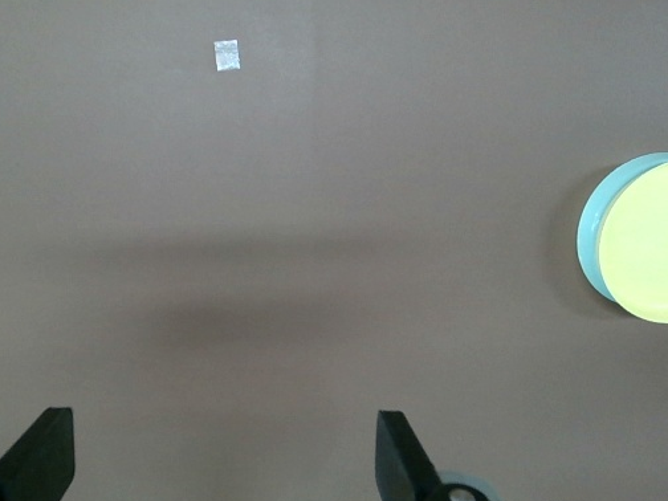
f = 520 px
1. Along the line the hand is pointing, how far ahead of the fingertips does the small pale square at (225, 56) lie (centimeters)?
39.1 cm
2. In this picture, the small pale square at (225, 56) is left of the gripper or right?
left
